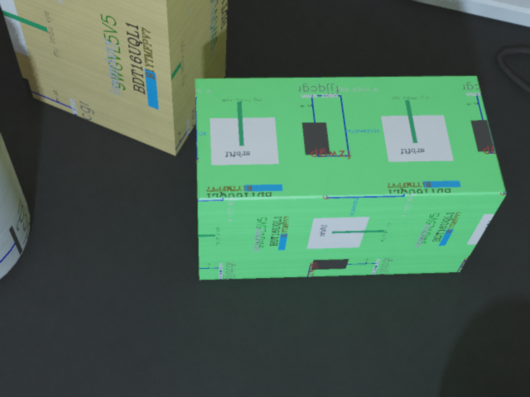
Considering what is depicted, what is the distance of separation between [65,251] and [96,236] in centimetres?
1.7

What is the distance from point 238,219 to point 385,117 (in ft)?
0.264

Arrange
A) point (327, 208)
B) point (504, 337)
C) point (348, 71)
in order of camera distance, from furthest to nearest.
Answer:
1. point (348, 71)
2. point (504, 337)
3. point (327, 208)

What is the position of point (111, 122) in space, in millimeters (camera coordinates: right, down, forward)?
(-83, -41, 437)

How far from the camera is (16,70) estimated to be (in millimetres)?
462

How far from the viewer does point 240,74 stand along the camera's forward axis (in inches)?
18.51

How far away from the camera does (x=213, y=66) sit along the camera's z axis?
438 millimetres

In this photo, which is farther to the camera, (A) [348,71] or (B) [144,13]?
(A) [348,71]

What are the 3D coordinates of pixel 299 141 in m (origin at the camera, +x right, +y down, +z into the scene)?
(0.015, -0.025, 0.353)

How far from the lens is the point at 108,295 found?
393 millimetres

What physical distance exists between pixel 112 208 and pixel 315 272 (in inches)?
4.32

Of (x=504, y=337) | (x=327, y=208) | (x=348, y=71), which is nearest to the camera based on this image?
(x=327, y=208)

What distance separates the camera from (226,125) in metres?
0.355

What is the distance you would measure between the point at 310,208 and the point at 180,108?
105mm

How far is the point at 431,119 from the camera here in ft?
1.192

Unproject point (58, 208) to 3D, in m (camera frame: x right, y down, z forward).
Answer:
(-0.106, 0.005, 0.417)

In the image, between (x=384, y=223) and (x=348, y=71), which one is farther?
(x=348, y=71)

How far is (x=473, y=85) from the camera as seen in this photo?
375mm

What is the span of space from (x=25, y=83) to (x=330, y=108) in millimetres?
180

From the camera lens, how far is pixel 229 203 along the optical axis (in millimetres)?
339

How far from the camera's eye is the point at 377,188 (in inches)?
13.48

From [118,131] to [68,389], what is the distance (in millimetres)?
144
